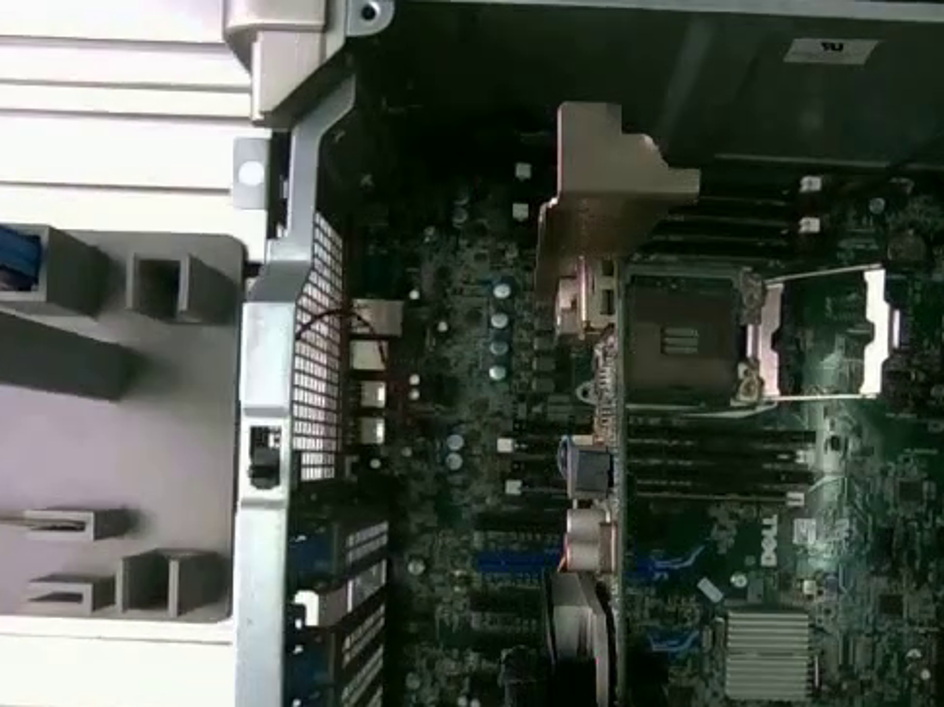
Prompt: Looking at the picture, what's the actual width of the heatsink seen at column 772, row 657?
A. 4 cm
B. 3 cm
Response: A. 4 cm

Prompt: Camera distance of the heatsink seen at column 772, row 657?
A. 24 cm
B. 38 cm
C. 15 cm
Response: B. 38 cm

